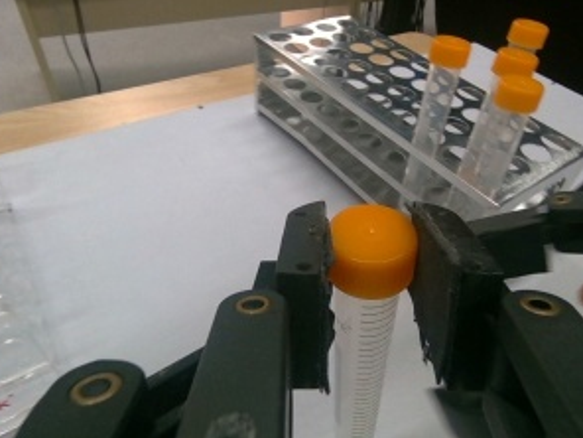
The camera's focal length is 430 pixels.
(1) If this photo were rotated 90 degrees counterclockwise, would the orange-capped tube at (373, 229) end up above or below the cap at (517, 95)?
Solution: below
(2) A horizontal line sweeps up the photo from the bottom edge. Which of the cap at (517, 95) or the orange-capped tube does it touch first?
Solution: the orange-capped tube
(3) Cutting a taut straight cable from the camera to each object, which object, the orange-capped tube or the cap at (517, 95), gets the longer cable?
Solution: the cap
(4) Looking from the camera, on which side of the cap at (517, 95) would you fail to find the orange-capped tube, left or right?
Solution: right
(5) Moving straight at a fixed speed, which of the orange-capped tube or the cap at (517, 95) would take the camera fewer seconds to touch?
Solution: the orange-capped tube
